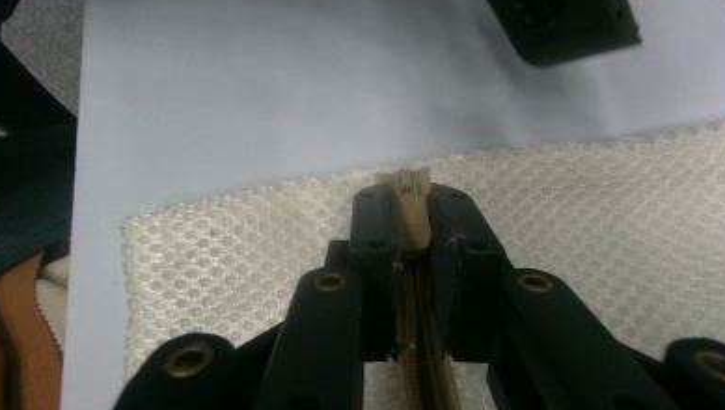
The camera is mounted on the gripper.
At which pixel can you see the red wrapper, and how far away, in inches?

No red wrapper in view, so I can't say.

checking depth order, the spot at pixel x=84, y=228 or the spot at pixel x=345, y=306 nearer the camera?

The spot at pixel x=345, y=306 is nearer the lens.

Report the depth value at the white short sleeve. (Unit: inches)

I'd need a view that shows the white short sleeve, and this one doesn't.

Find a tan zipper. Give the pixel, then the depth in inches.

x=412, y=189, 3.8 in

